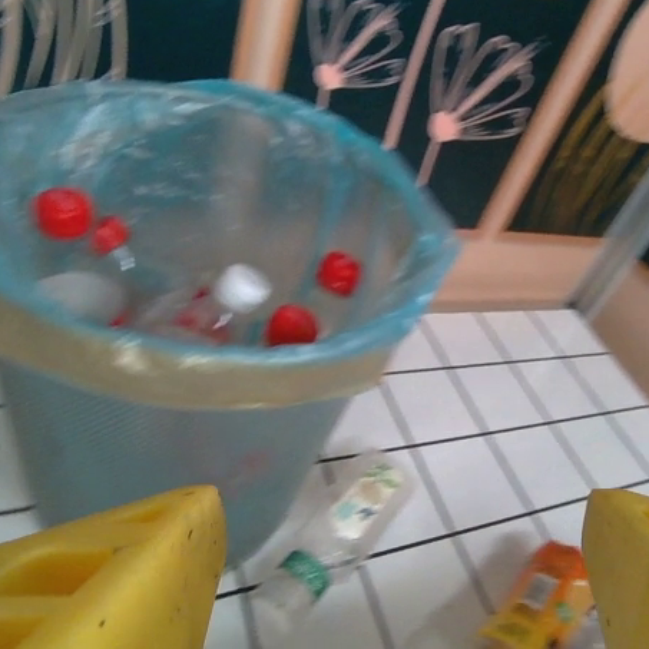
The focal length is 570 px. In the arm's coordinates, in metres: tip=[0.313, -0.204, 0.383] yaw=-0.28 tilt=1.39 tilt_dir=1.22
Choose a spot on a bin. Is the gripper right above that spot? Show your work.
Bin: pixel (126, 449)
Spot straight below the gripper: below the picture
Offset right in the picture ~ -0.080 m
Offset up in the picture ~ 0.128 m
Picture right, in the arm's axes = (cos(yaw), sin(yaw)) = (cos(-0.28), sin(-0.28)) = (0.961, -0.276)
Picture up, in the arm's axes = (-sin(yaw), cos(yaw)) = (0.276, 0.961)
Move = offset right * picture right + offset up * picture up = -0.080 * (0.961, -0.276) + 0.128 * (0.276, 0.961) = (-0.042, 0.145) m
Target = tip + move = (0.313, -0.204) + (-0.042, 0.145) = (0.271, -0.059) m
Length of the move = sqrt((-0.042)**2 + 0.145**2) = 0.151 m
Lined up (within 0.02 m)? 0.151 >= 0.02, so no
